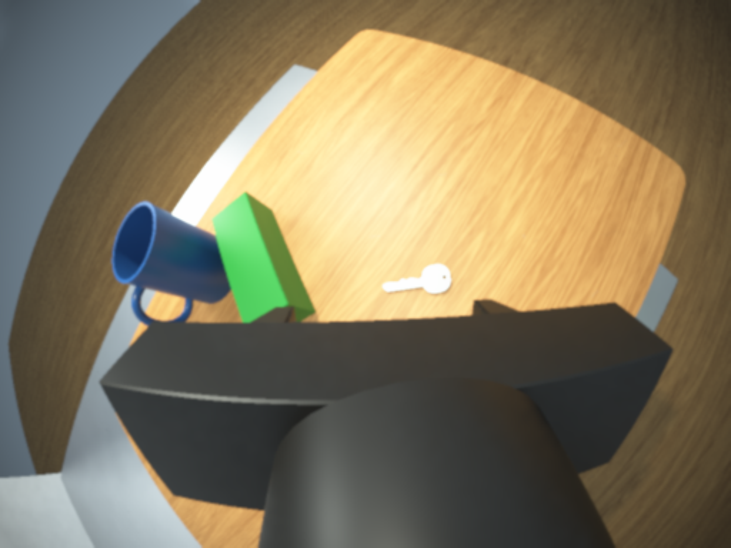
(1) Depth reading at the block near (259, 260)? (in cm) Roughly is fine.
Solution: 26
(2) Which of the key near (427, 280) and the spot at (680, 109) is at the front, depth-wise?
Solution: key near (427, 280)
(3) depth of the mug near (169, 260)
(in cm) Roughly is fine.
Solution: 24
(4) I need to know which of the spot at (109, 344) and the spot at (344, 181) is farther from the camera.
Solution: spot at (109, 344)
